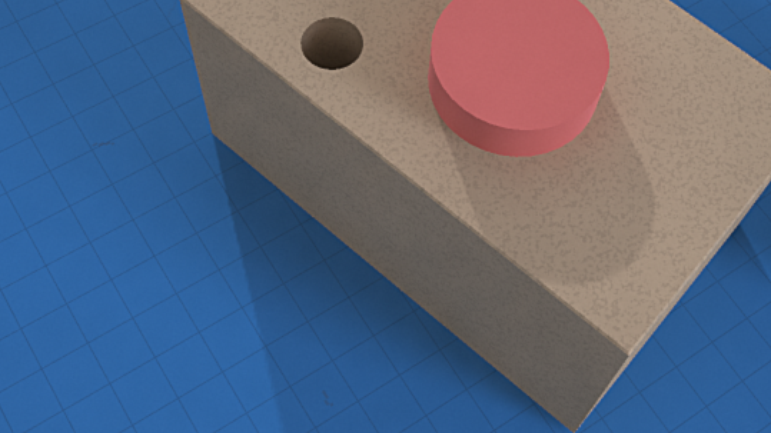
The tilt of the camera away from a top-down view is 24°.
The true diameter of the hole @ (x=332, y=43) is 1.4 centimetres.
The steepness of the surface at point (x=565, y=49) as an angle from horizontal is 0°.
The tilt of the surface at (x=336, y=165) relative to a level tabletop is 90°.
